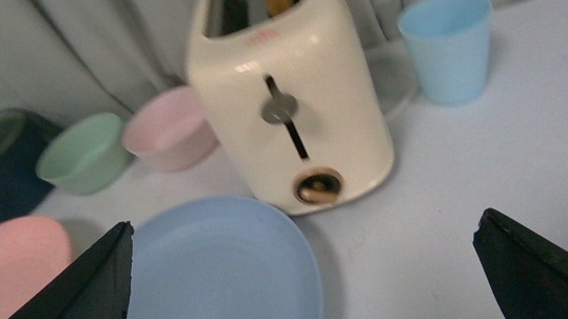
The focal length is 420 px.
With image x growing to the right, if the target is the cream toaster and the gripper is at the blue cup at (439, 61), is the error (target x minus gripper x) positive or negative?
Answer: negative
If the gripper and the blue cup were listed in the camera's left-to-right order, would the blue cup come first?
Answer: no
